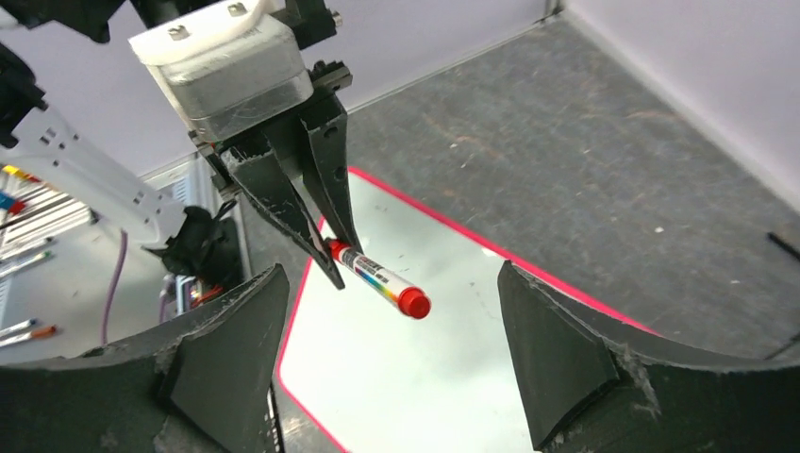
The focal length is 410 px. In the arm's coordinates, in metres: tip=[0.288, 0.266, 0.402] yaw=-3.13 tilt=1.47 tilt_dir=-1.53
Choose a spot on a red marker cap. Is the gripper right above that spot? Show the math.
Red marker cap: at (412, 301)
Spot straight below the gripper: (396, 279)
Offset right in the picture ≈ 0.007 m
Offset up in the picture ≈ -0.012 m
Picture right, in the arm's axes = (cos(yaw), sin(yaw)) = (cos(-3.13), sin(-3.13)) = (-1.000, -0.012)
Picture up, in the arm's axes = (-sin(yaw), cos(yaw)) = (0.012, -1.000)
Move = offset right · picture right + offset up · picture up = 0.007 · (-1.000, -0.012) + (-0.012) · (0.012, -1.000) = (-0.007, 0.012) m
Target = tip + move = (0.288, 0.266) + (-0.007, 0.012) = (0.281, 0.278) m
Length of the move = √((-0.007)² + 0.012²) = 0.014 m
Lined up (within 0.02 m)? 0.014 < 0.02, so yes
